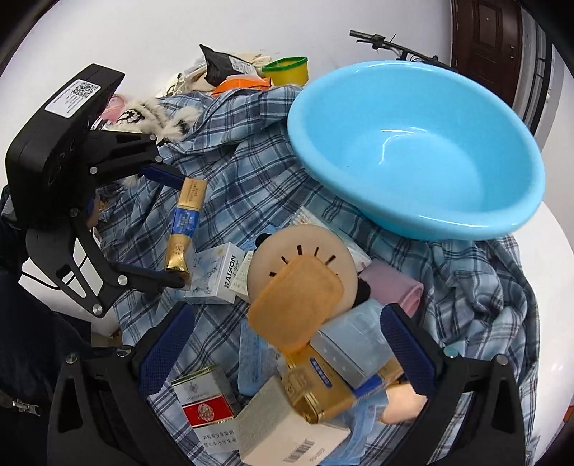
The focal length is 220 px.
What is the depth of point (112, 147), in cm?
13.1
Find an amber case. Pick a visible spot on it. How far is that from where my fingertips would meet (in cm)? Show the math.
Where the fingertips would meet: pixel (287, 301), depth ~ 12.9 cm
Amber case: pixel (296, 308), depth ~ 12.6 cm
Ahead = object depth - fingertip depth = 12.6 - 12.9 = -0.3 cm
Right of the fingertips ~ 0.5 cm
Down from the fingertips ~ 0.4 cm
Distance = sqrt(ahead**2 + right**2 + down**2) = sqrt((-0.3)**2 + 0.5**2 + 0.4**2) = 0.7 cm
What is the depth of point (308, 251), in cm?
14.9
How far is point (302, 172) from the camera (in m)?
0.308
